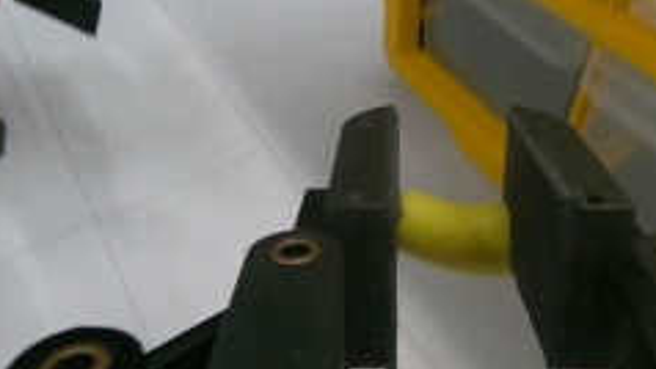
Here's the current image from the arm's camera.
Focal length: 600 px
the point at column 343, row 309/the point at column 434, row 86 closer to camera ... the point at column 343, row 309
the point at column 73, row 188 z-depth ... 320 millimetres
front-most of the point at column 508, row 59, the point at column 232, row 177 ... the point at column 508, row 59
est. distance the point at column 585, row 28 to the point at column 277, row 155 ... 175 millimetres
